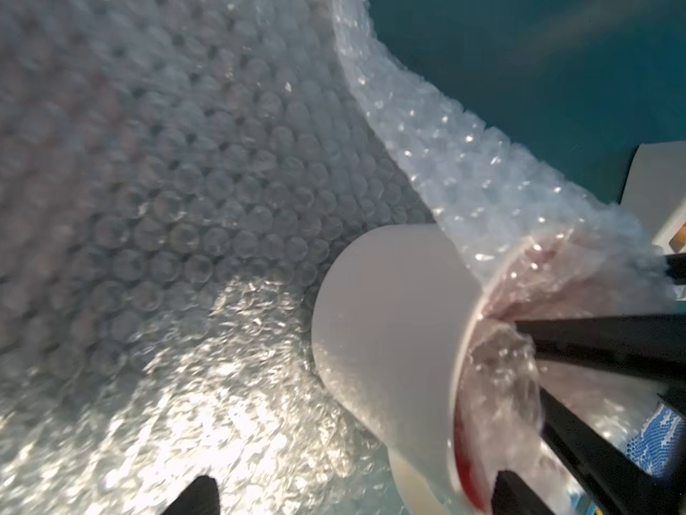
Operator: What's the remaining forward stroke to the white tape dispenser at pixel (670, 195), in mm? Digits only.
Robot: 187
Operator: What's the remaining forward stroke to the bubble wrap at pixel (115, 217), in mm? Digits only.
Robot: 42
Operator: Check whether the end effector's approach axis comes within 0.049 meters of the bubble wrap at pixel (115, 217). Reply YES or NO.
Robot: NO
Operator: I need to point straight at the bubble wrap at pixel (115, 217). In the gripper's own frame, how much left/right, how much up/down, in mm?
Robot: left: 75; up: 49
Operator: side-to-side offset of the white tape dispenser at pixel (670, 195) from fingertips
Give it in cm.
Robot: right: 23
